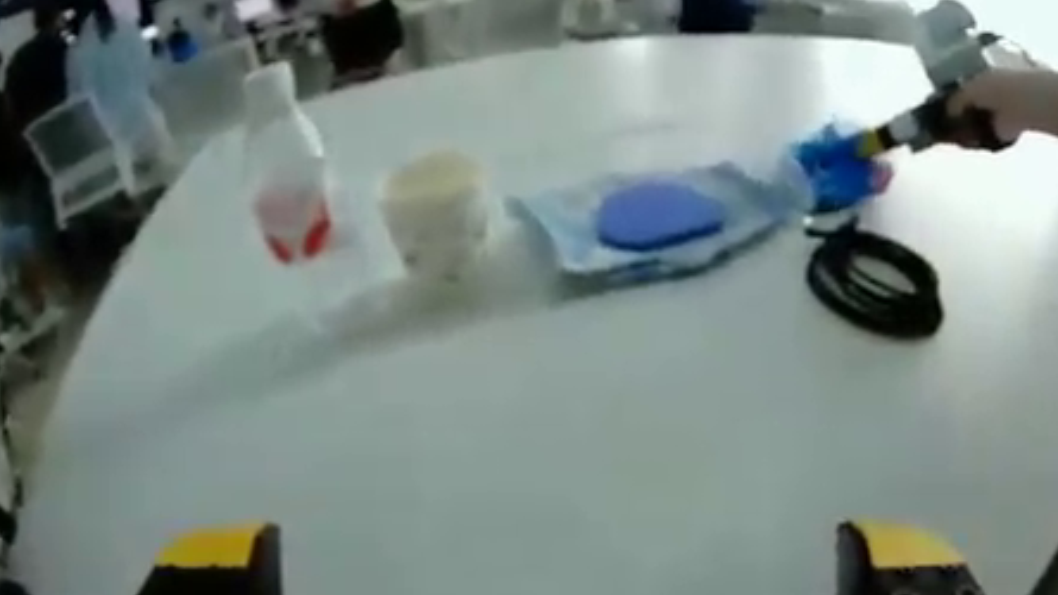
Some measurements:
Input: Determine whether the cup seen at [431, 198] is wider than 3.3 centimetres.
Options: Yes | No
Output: Yes
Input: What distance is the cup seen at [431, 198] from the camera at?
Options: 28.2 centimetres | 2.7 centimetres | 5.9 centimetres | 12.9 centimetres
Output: 28.2 centimetres
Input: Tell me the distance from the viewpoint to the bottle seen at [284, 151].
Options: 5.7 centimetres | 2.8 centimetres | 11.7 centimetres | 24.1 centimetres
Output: 24.1 centimetres
